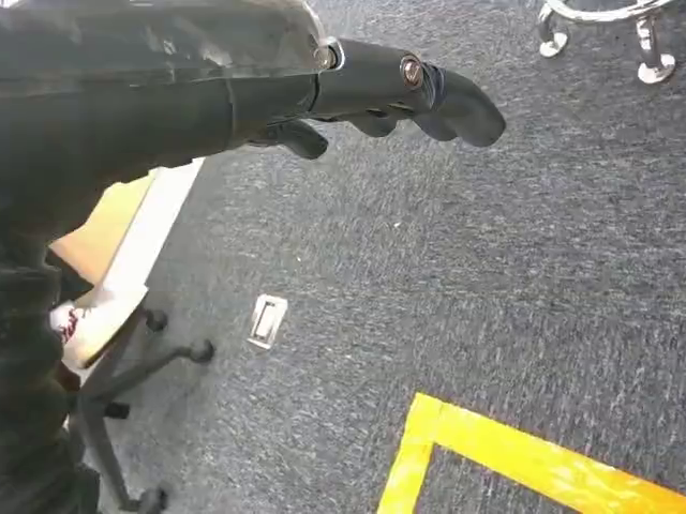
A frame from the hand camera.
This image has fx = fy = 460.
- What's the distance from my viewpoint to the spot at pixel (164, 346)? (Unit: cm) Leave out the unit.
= 122.6
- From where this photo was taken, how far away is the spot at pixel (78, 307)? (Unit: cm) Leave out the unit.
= 126.1
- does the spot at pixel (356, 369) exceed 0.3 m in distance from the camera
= yes
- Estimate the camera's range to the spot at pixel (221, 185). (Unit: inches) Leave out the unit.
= 52.5
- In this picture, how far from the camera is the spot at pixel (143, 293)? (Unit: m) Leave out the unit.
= 1.299
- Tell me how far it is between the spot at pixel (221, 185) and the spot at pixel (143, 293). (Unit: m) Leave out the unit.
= 0.364
